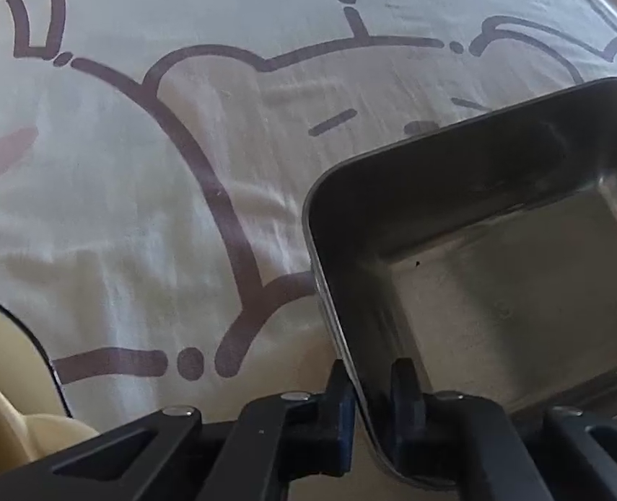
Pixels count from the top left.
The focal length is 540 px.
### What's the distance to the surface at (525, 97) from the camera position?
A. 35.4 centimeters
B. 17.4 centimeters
A. 35.4 centimeters

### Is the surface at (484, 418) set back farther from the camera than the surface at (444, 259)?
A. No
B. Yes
A. No

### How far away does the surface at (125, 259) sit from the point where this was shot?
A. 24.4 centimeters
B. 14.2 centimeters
A. 24.4 centimeters

